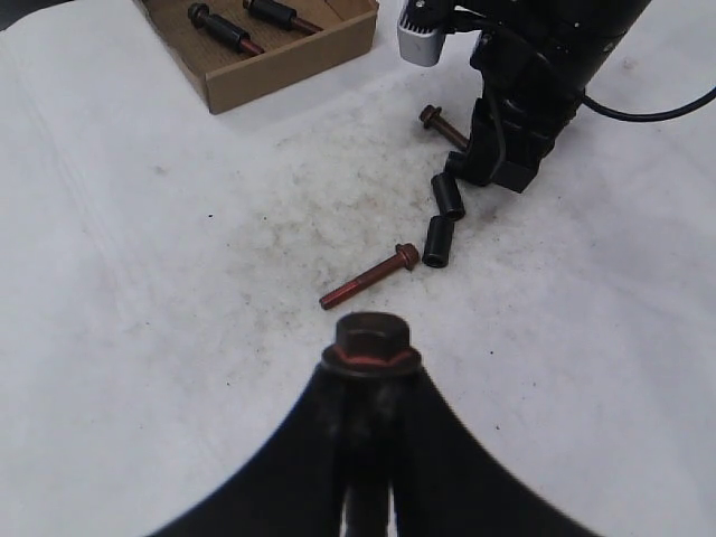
> What depth would a depth sensor at the camera report for the spot at (x=600, y=345)? Round it. Answer in a sentence.
It's 37 centimeters away.
> in the picture how much farther away the spot at (x=377, y=65) is than the spot at (x=662, y=430)
Round it. Tell me briefly.
By about 13 centimeters.
> For this image, determine the depth of the spot at (x=165, y=421). Round it. Answer in a sentence.
It's roughly 32 centimeters from the lens.
> Depth reading at the spot at (x=537, y=262)? Round it. Answer in a sentence.
It's 39 centimeters away.
> Give me the range from the camera to the spot at (x=686, y=482). Round it. Tell me briefly.
Estimated at 33 centimeters.
> how far away is the spot at (x=377, y=65) from the spot at (x=20, y=382)
Round it. Answer in a sentence.
My estimate is 35 centimeters.
> What distance separates the spot at (x=20, y=382) from the camera? Round it. Answer in a sentence.
That's 32 centimeters.
